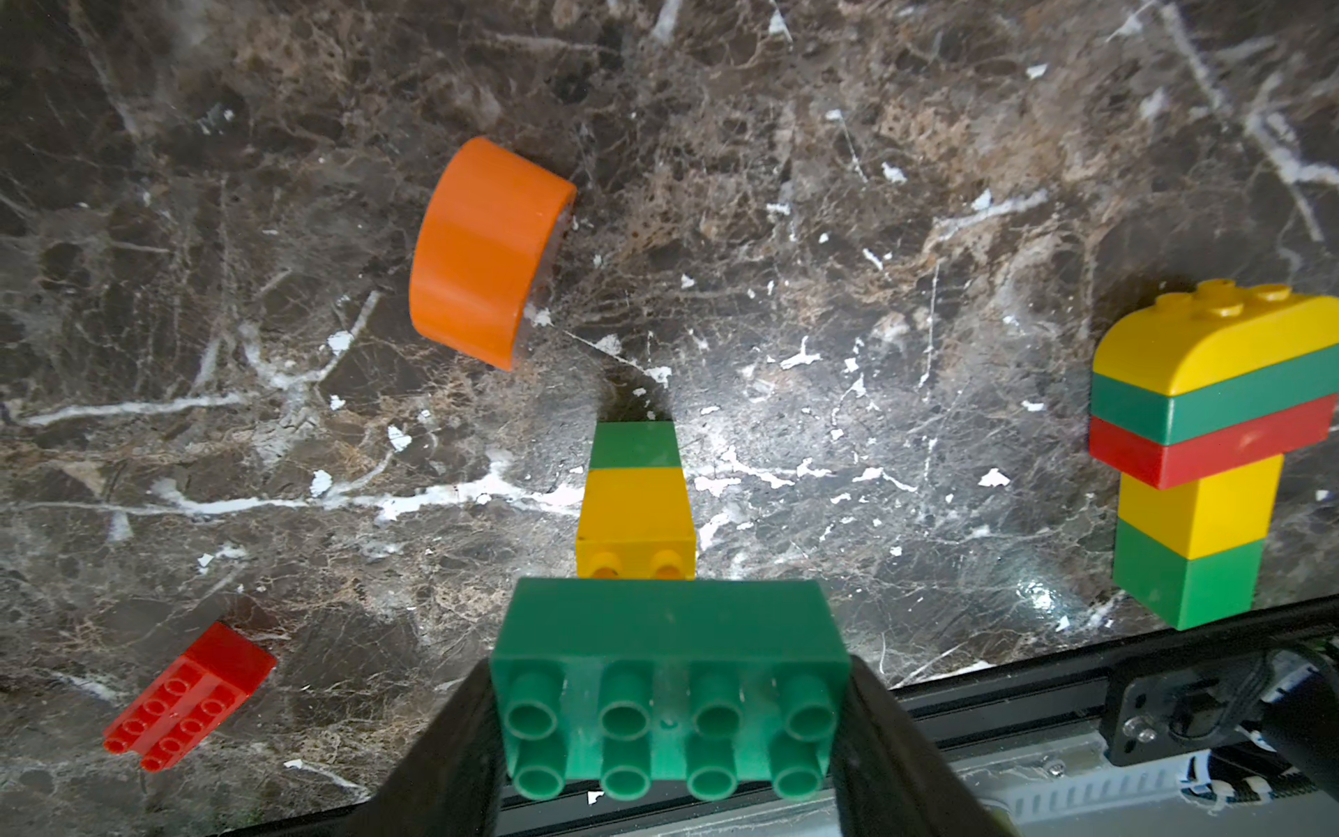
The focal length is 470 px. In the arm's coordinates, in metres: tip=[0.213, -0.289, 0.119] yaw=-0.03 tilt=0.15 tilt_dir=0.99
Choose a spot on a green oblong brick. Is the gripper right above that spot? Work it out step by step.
Green oblong brick: pixel (666, 681)
Spot straight below the gripper: (664, 684)
Error right in the picture ≈ 0.000 m
Error up in the picture ≈ 0.013 m
Picture right, in the arm's axes = (cos(yaw), sin(yaw)) = (cos(-0.03), sin(-0.03)) = (1.000, -0.030)
Picture up, in the arm's axes = (-sin(yaw), cos(yaw)) = (0.030, 1.000)
Move = error right × picture right + error up × picture up = 0.000 × (1.000, -0.030) + 0.013 × (0.030, 1.000) = (0.000, 0.013) m
Target = tip + move = (0.213, -0.289) + (0.000, 0.013) = (0.213, -0.276) m
Distance to move = √(0.000² + 0.013²) = 0.013 m
Lined up (within 0.02 m)? 0.013 < 0.02, so yes
